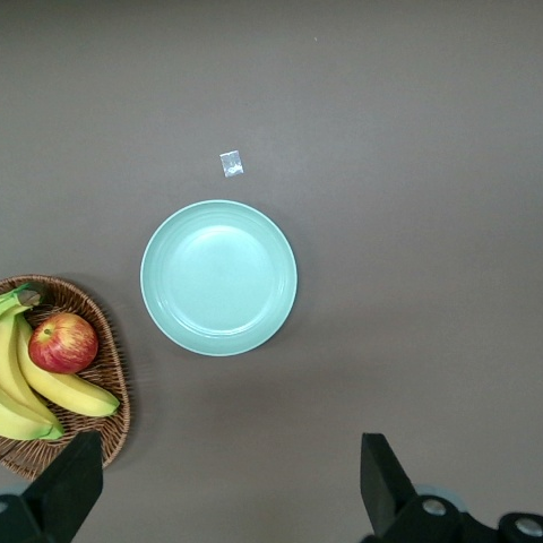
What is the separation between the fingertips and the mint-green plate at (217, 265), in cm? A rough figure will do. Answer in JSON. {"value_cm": 41}
